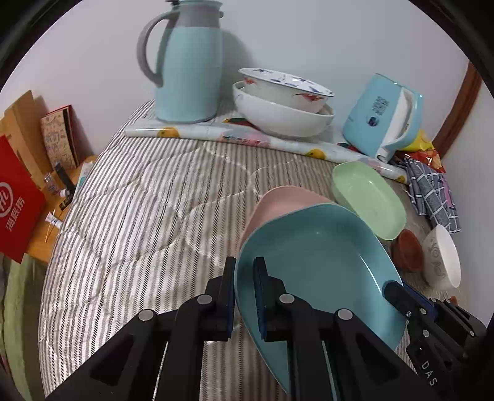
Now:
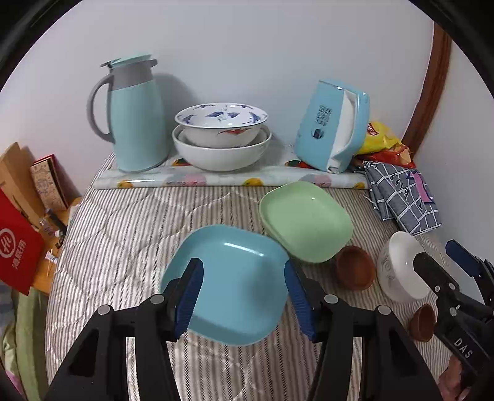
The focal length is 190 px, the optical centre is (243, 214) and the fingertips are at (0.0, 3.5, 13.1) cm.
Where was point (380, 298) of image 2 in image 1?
[421, 284]
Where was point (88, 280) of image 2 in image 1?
[110, 244]
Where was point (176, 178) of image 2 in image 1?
[236, 134]
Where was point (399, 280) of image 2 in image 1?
[445, 266]
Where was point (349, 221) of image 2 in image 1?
[401, 208]
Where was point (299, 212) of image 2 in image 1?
[359, 192]
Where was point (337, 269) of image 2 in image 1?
[400, 248]
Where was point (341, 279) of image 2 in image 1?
[402, 258]
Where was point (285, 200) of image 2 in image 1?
[347, 178]
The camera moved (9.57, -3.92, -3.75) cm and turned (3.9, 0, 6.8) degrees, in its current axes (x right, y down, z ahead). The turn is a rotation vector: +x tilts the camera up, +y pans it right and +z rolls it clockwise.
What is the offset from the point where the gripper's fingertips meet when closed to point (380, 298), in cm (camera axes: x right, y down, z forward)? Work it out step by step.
Same point in image 1: (421, 284)
Lens distortion: too large to triangulate
Depth by eye ≈ 22.7 cm
Right of the camera ≈ 22.2 cm
Down from the camera ≈ 13.7 cm
From the fingertips = (right, down, depth) - fingertips = (22.2, 13.7, 22.7) - (0.0, 3.5, 13.1) = (22.2, 10.2, 9.6) cm
Would closing now pinch that exact spot? no
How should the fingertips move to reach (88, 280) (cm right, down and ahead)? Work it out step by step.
Same point in image 1: (110, 244)
Lens distortion: too large to triangulate
Depth by eye ≈ 20.4 cm
Right of the camera ≈ -23.8 cm
Down from the camera ≈ 10.1 cm
From the fingertips = (right, down, depth) - fingertips = (-23.8, 10.1, 20.4) - (0.0, 3.5, 13.1) = (-23.8, 6.6, 7.3) cm
Would closing now pinch that exact spot? no
